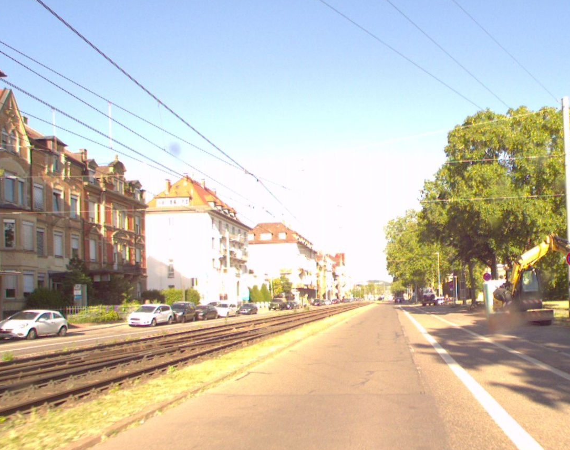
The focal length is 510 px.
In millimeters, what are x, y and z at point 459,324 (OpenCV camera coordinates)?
(9572, 5261, 25933)

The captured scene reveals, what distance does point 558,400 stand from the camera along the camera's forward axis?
6.71m

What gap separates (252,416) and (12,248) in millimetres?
46123

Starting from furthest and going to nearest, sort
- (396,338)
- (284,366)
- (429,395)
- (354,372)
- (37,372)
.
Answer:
(396,338) > (37,372) > (284,366) > (354,372) > (429,395)

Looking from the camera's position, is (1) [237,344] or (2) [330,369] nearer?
(2) [330,369]

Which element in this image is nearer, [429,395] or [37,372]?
[429,395]

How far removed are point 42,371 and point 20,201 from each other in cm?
3541

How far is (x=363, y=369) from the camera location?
10431mm

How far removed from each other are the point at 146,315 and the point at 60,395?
3150 centimetres

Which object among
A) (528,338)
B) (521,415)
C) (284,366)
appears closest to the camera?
(521,415)

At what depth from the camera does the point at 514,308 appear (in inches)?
845

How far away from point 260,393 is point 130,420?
2.43m

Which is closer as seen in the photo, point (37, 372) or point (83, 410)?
point (83, 410)

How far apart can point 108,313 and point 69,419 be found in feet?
127

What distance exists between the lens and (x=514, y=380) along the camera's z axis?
8.55 m

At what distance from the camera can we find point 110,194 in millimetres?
56262

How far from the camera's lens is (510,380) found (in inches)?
335

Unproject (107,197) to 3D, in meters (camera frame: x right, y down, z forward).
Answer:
(-17.01, -2.34, 56.29)

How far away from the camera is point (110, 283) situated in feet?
160

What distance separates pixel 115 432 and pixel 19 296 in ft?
128

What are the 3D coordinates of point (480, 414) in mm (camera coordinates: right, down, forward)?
(2543, 2398, 5995)

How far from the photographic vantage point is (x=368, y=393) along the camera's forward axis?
25.6ft

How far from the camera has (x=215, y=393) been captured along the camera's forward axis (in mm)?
8515
